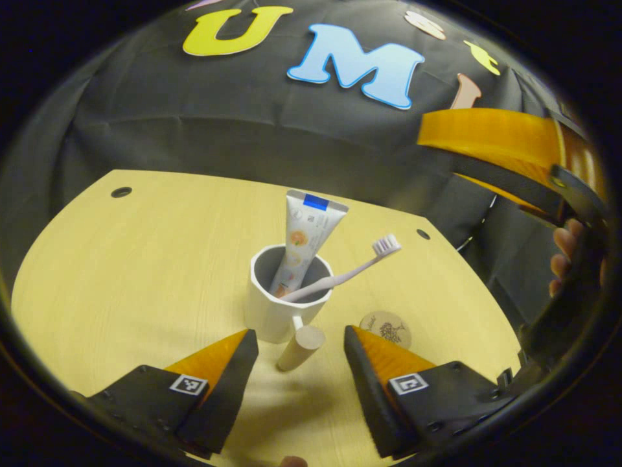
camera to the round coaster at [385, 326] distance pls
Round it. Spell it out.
twenty-eight centimetres
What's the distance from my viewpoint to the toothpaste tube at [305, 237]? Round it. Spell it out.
eighteen centimetres
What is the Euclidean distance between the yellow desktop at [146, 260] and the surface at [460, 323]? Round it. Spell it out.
sixty-one centimetres
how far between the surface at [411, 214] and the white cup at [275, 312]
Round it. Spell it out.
seventy-four centimetres
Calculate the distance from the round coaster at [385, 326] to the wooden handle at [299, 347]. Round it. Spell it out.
twenty centimetres
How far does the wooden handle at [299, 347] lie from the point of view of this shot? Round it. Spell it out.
fourteen centimetres
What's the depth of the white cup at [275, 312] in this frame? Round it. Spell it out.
seventeen centimetres
